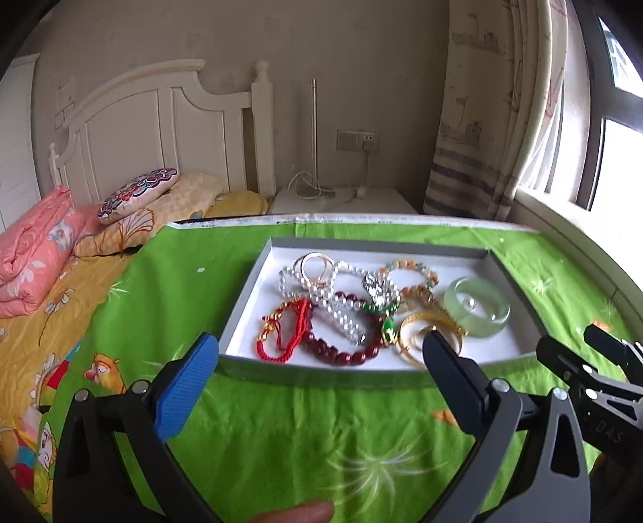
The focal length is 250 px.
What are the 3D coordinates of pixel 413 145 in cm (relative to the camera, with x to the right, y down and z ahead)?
(40.1, -51.3, 92.8)

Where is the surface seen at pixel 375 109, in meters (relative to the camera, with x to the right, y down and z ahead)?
(0.224, -0.630, 0.847)

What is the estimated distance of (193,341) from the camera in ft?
0.637

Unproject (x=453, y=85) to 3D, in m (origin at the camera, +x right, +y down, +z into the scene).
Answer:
(0.444, -0.598, 0.574)

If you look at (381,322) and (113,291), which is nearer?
(381,322)

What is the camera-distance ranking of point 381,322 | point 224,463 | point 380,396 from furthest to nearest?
point 381,322
point 380,396
point 224,463

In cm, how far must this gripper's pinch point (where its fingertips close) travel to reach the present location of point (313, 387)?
6.5

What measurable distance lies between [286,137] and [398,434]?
3.348ft

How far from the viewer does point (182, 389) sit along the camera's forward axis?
0.070 m

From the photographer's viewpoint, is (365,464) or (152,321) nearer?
(365,464)

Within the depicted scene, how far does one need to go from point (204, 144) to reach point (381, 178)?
77.8cm

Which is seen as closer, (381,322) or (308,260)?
(381,322)

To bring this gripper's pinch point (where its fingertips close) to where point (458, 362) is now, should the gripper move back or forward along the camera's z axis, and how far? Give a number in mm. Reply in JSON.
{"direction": "back", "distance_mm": 54}

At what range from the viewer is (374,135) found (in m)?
0.912

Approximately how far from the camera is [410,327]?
0.212m

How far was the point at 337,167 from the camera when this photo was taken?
986 mm

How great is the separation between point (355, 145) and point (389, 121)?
18.2 centimetres

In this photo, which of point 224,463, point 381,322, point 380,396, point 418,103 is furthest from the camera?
point 418,103

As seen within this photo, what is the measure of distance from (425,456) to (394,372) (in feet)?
0.220

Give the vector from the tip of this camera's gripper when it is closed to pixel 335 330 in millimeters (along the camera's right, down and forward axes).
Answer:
(13, 22, 78)

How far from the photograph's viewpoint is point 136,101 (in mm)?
701

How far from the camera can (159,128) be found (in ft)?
2.621

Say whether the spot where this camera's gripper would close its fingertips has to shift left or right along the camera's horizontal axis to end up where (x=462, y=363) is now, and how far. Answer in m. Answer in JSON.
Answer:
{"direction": "right", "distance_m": 0.053}

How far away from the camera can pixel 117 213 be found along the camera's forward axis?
618 millimetres

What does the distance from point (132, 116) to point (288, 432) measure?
1.314m

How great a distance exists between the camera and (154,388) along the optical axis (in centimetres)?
6.1

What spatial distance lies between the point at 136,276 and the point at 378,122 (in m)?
0.986
